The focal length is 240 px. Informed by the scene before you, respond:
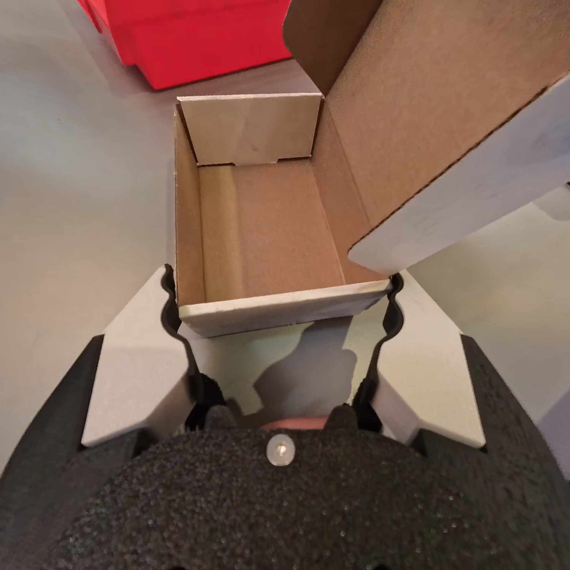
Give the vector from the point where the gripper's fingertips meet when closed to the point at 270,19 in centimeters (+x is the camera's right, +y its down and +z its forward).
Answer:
(-1.3, -25.1, 8.7)

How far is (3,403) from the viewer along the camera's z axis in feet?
0.426

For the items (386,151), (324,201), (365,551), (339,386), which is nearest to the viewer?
(365,551)

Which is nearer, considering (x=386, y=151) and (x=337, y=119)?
(x=386, y=151)

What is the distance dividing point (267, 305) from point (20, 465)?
82mm

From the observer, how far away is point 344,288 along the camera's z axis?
0.116 meters

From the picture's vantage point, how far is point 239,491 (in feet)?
0.144

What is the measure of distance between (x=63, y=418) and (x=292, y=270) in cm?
13.7

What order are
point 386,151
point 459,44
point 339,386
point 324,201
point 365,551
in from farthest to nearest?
point 324,201 > point 339,386 > point 386,151 > point 459,44 > point 365,551

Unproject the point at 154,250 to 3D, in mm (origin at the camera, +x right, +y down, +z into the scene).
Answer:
(-95, -25, 174)

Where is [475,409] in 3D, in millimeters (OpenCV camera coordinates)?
(48, 32, 60)

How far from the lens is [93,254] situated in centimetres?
16.8

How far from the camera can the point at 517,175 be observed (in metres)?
0.059

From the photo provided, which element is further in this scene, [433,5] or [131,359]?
[433,5]

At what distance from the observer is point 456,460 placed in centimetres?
5.1

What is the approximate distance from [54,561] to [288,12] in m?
0.219

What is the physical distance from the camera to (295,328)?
162 millimetres

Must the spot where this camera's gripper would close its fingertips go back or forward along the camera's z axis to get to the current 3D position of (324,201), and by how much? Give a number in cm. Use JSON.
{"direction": "forward", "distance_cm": 4.3}

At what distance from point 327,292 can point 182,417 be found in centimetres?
7.5

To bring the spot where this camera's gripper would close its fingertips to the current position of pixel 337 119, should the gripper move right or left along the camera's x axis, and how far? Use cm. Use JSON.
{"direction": "right", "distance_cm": 3.6}

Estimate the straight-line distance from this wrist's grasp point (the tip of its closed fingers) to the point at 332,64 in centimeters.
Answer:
13.0

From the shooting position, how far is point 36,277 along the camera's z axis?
15.8 cm

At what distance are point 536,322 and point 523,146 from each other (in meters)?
0.196

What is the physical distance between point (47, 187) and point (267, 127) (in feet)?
0.580

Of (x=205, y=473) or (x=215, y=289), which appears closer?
(x=205, y=473)

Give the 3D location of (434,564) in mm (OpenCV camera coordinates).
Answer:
(23, 43, 37)

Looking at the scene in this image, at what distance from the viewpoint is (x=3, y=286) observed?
154 mm
